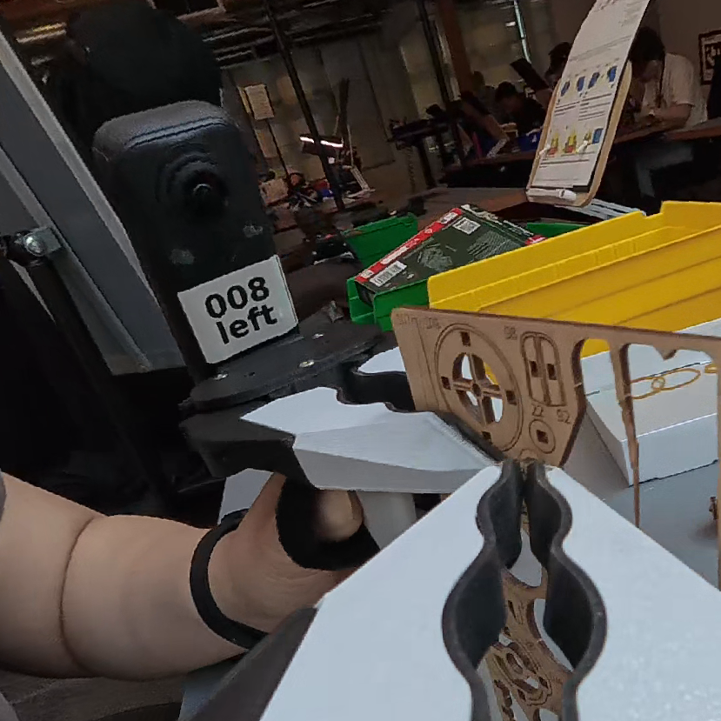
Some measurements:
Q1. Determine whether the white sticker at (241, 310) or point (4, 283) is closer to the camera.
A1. white sticker at (241, 310)

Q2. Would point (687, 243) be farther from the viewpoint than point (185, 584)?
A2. Yes.

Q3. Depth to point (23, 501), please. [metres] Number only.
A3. 0.464

